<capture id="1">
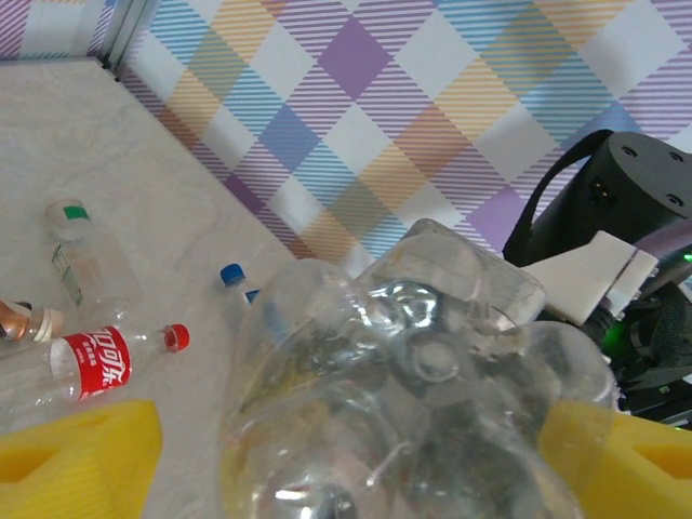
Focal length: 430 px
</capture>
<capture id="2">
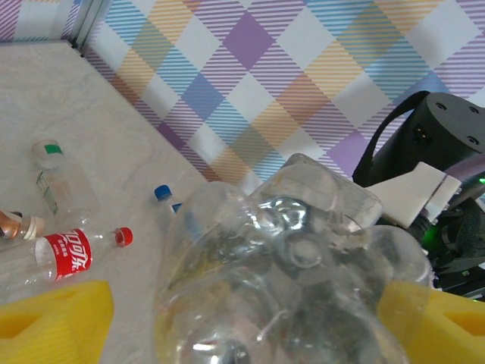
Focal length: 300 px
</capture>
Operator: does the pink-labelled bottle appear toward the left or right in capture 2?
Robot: left
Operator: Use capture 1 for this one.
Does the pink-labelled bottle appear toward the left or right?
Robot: left
